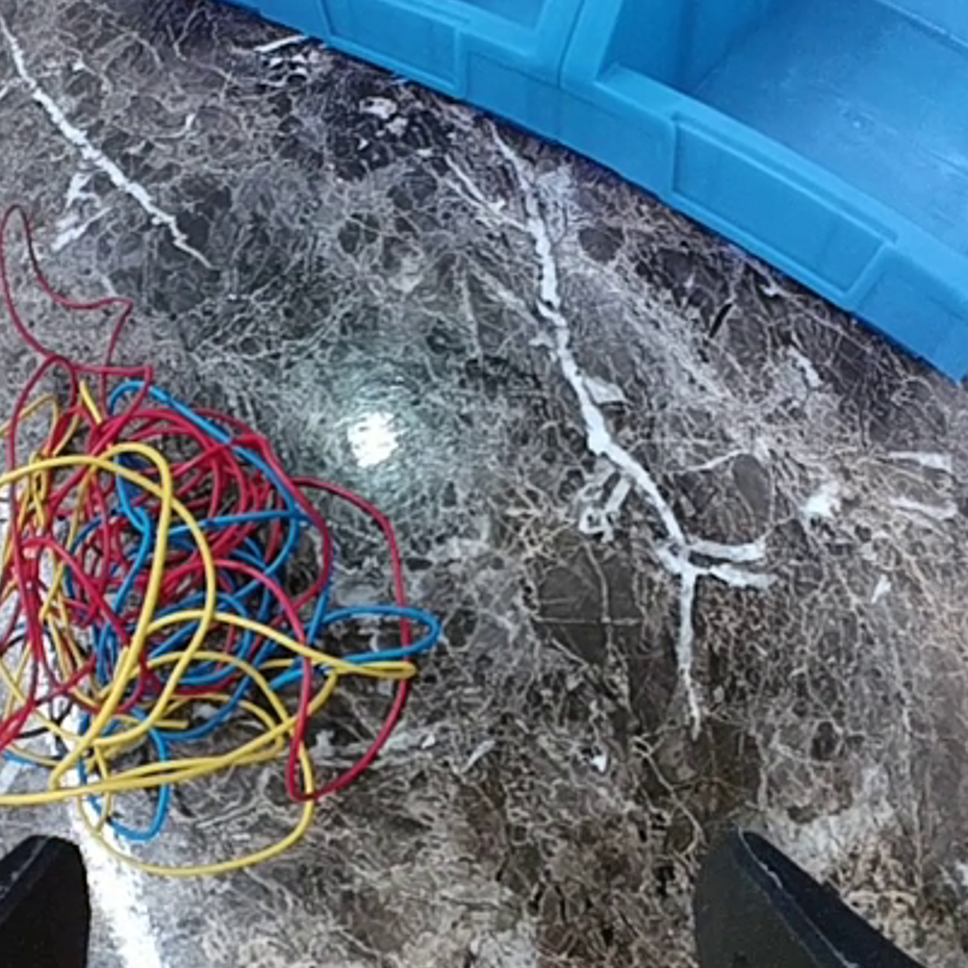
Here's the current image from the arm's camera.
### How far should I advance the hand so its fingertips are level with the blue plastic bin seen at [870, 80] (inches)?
I'd say 10.8 in.

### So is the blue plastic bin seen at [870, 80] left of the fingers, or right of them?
Should be right.

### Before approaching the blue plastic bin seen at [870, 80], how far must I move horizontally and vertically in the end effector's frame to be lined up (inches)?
Move 8.2 in right and 4.5 in up.

